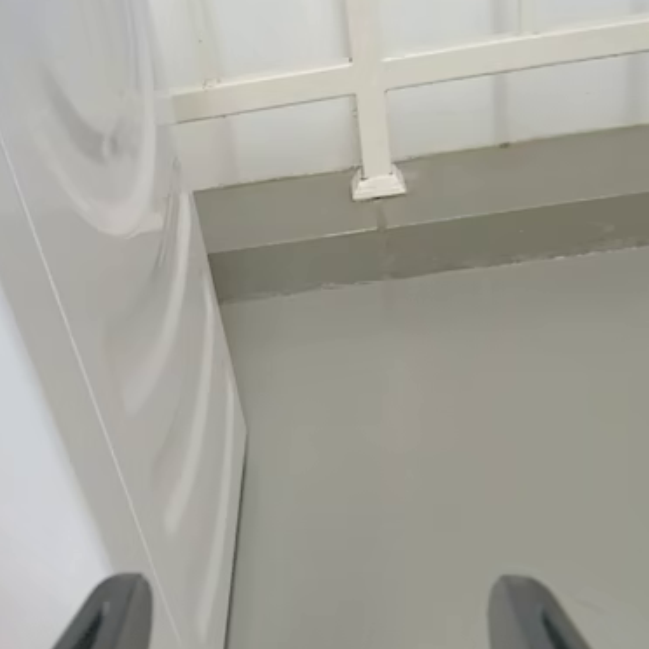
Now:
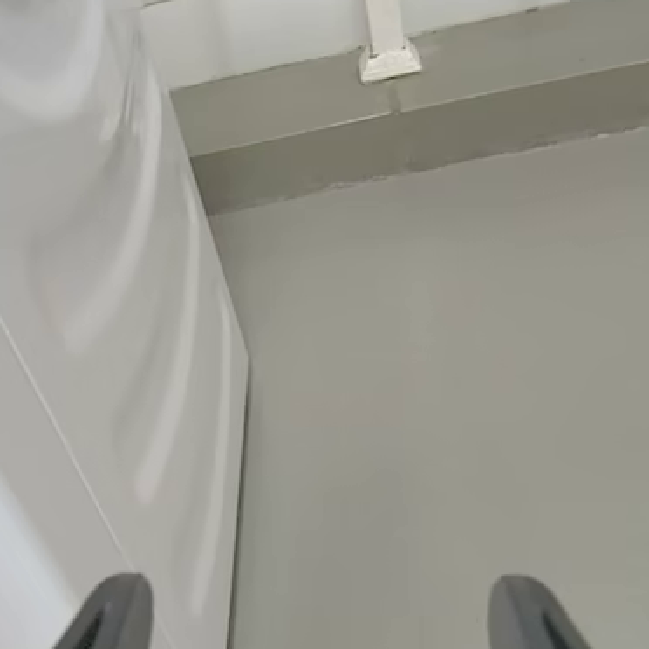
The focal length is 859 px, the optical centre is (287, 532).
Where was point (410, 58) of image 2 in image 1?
[396, 182]
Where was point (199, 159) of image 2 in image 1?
[214, 256]
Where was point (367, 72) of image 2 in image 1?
[358, 191]
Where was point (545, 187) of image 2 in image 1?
[509, 298]
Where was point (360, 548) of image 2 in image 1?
[338, 592]
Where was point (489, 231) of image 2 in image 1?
[460, 332]
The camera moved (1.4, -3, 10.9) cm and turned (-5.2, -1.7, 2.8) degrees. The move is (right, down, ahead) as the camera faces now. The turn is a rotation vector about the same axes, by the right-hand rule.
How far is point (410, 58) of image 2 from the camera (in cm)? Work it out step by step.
In image 1: (396, 182)
Lens distortion: small
Corrected for the turn = (396, 182) rotated by (5.2, 1.7, -2.8) degrees = (407, 80)
Shift in y = 80 − 58 = 22 px
Pixels from centre = 80 − 532 = -452 px
Depth = (focal length × move down − pixels from centre × move ahead) / shift = (859 × (-3) − (-452) × 10.9) / 22 = (-2577 − (-4926.8)) / 22 = 2349.8 / 22 = 106.8 cm
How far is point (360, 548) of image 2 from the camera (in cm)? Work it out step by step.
In image 1: (338, 592)
Lens distortion: small
Corrected for the turn = (338, 592) rotated by (5.2, 1.7, -2.8) degrees = (364, 511)
Shift in y = 511 − 548 = -37 px
Pixels from centre = 511 − 532 = -21 px
Depth = (focal length × move down − pixels from centre × move ahead) / shift = (859 × (-3) − (-21) × 10.9) / (-37) = (-2577 − (-228.9)) / (-37) = -2348.1 / (-37) = 63.5 cm
